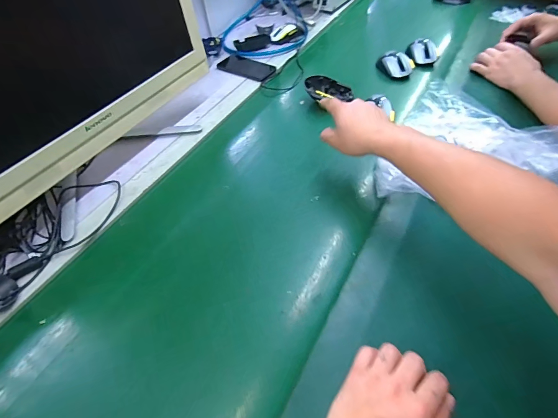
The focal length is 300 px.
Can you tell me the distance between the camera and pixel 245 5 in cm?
94.4

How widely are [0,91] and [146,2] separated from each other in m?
0.385

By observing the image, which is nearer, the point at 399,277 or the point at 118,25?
the point at 399,277

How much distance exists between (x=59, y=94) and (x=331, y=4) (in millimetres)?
823

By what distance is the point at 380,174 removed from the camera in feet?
1.790

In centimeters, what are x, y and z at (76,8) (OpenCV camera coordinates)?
(-40.0, -39.8, 59.3)

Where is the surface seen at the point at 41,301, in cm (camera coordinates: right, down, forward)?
(-36.5, 14.3, 46.2)

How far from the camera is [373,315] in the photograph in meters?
0.408

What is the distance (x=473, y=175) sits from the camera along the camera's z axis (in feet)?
1.069

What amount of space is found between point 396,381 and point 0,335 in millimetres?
527

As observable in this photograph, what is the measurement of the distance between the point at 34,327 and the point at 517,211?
2.123 ft

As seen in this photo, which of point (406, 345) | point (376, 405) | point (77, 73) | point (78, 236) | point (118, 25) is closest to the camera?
point (376, 405)

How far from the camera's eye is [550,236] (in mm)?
273

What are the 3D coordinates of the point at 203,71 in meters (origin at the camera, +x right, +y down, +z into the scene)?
(-0.169, -0.307, 0.670)

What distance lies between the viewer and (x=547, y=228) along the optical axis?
10.81 inches

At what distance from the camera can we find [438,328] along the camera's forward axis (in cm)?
39.7

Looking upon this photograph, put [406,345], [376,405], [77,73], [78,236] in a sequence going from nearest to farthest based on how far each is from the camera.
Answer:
[376,405] < [406,345] < [78,236] < [77,73]

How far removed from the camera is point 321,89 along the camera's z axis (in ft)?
2.320

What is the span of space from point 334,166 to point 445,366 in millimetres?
360

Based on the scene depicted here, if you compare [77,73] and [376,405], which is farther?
[77,73]

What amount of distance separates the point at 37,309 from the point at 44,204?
176 millimetres

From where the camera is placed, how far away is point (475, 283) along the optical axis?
0.386 meters

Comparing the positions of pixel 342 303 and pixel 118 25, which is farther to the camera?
pixel 118 25
